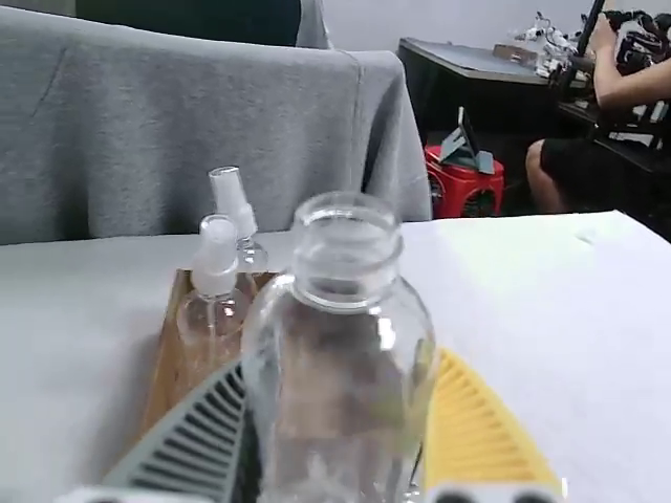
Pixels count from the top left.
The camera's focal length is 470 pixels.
How far away from the viewer does the point at x=529, y=113 sit in millimeters? Digits only.
=> 2009
How far away from the viewer does the point at x=160, y=110 sit in millimeters? Digits only.
=> 421
How far away from the viewer does the grey cloth @ x=190, y=137 sit in millimeters? Digits only.
=> 442
How far away from the viewer does the bottle @ x=341, y=347 sit in millimeters? Digits only.
=> 95
How far away from the viewer does the point at x=85, y=124 sit in millimeters? Digits only.
=> 413
How far away from the viewer does the point at x=118, y=167 sit in millimeters? Digits only.
=> 439
Is the point at x=584, y=180 further back in the scene than the point at x=331, y=304? (Y/N)
=> Y
Tell me if the point at x=79, y=49 is nearer to the camera than 600 millimeters. (Y/N)
=> Y
